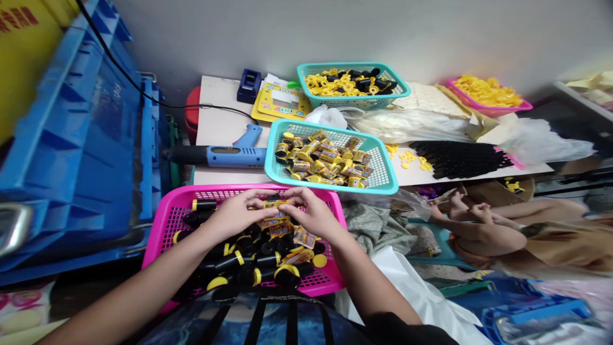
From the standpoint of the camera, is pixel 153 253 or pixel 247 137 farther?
pixel 247 137

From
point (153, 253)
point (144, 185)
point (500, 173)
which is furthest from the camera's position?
point (500, 173)

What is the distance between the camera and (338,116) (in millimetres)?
553

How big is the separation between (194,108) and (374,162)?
0.607 m

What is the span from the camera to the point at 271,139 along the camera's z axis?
0.415 m

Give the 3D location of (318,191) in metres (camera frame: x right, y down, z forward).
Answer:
(0.027, 0.059, 0.393)

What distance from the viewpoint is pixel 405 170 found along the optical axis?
0.656m

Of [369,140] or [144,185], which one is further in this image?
[369,140]

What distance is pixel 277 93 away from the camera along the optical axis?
58.6 centimetres

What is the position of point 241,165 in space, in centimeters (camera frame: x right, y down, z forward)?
(-16.1, -2.4, 40.0)

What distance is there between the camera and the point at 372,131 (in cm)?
63.4

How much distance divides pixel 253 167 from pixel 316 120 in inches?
11.04

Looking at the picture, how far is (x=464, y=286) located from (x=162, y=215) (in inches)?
47.02

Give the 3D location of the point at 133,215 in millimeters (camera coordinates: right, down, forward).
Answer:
(-355, 116, 315)

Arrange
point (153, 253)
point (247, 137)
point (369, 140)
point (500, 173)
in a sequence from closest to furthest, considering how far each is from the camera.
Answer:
point (153, 253), point (247, 137), point (369, 140), point (500, 173)

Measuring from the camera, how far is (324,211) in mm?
267

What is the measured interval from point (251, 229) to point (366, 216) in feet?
1.524

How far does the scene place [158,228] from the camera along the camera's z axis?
266 millimetres

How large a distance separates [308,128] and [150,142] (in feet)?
1.384

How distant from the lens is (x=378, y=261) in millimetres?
572

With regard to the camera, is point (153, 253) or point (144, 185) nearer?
point (153, 253)

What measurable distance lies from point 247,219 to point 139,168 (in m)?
0.330

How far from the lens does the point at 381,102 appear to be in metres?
0.611
